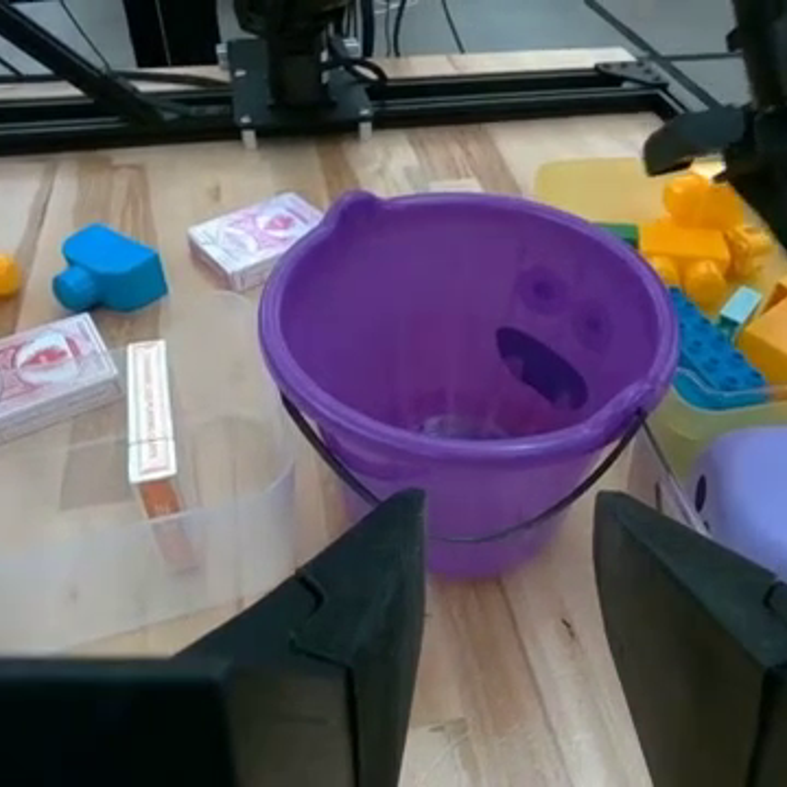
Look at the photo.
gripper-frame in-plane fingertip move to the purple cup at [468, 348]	Right: 1 mm, down: 56 mm.
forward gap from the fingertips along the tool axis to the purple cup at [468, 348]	275 mm.
